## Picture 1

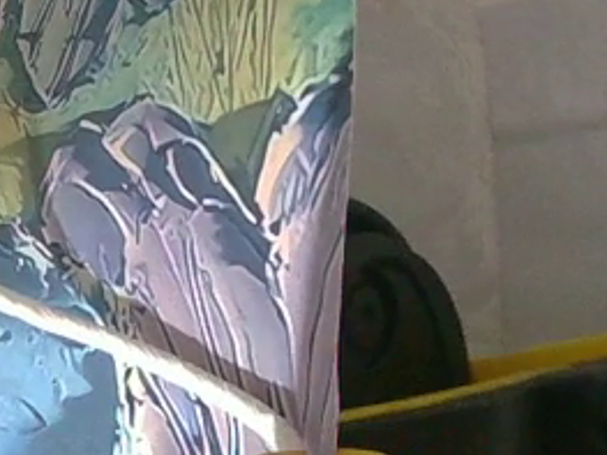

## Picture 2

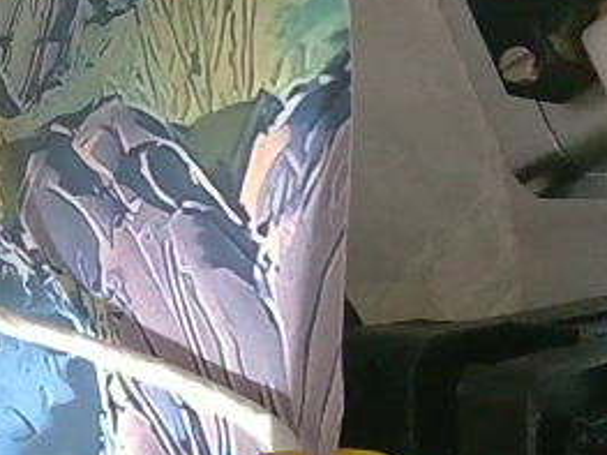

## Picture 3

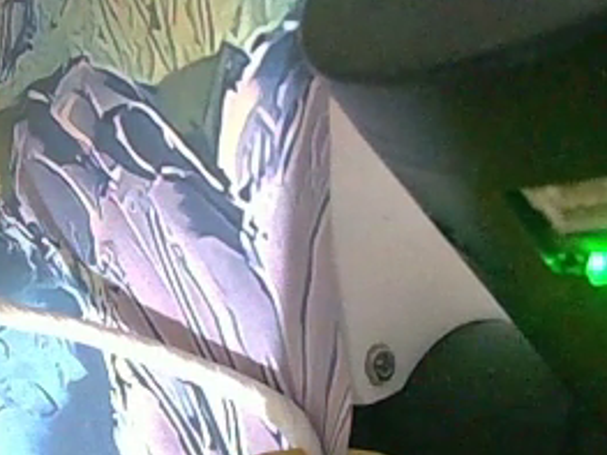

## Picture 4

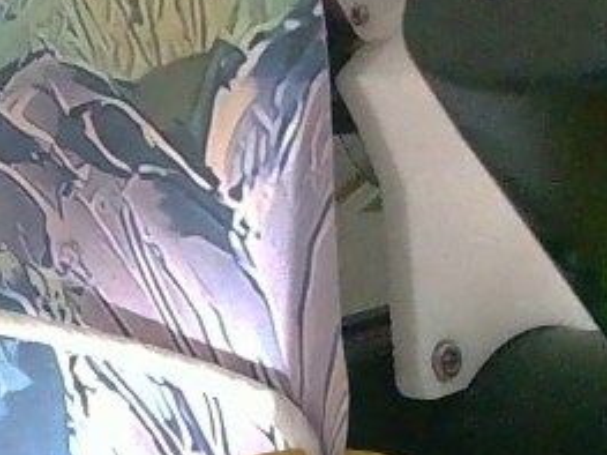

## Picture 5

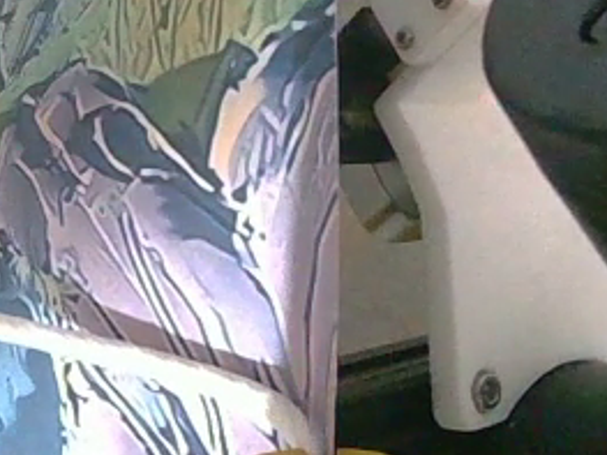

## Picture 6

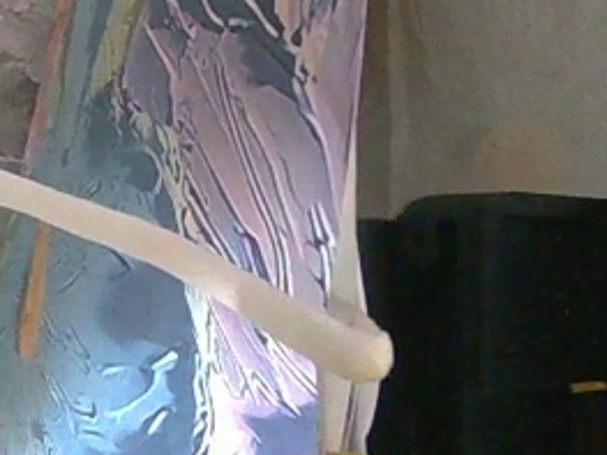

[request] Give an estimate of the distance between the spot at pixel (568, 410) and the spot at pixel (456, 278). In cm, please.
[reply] 2.3 centimetres
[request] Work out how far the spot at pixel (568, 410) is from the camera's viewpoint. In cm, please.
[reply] 11.5 centimetres
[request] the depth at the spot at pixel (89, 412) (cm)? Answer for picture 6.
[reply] 14.7 centimetres
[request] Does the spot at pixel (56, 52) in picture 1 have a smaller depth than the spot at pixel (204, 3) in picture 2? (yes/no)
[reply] no
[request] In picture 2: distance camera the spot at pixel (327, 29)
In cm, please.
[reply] 9.4 centimetres
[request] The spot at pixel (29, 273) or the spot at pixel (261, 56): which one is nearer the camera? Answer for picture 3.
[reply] the spot at pixel (261, 56)
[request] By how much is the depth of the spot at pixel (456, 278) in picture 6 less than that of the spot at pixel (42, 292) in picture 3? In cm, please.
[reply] 2.2 centimetres
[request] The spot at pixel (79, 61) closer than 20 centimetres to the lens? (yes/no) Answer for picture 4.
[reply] yes
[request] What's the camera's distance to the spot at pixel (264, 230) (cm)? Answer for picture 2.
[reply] 10.0 centimetres
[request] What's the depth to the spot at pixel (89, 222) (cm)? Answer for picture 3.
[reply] 12.0 centimetres
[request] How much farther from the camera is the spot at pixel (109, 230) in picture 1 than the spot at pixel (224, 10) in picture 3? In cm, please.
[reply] 3.0 centimetres
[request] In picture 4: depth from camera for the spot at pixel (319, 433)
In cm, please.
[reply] 9.7 centimetres
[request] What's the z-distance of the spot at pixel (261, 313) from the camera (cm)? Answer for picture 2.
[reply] 10.1 centimetres
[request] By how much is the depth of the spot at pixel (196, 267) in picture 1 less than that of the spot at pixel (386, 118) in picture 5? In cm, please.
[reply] 2.7 centimetres
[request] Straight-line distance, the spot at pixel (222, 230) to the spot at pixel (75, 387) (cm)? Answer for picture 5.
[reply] 4.1 centimetres
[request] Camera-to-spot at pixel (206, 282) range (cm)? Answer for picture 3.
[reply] 10.6 centimetres
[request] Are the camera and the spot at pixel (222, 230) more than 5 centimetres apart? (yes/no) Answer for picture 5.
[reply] yes
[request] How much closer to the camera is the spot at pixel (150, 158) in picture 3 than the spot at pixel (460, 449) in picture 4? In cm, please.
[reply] 2.4 centimetres
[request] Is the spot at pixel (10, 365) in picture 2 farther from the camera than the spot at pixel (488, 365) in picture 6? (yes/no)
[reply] yes
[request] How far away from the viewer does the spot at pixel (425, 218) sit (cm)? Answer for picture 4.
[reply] 13.6 centimetres
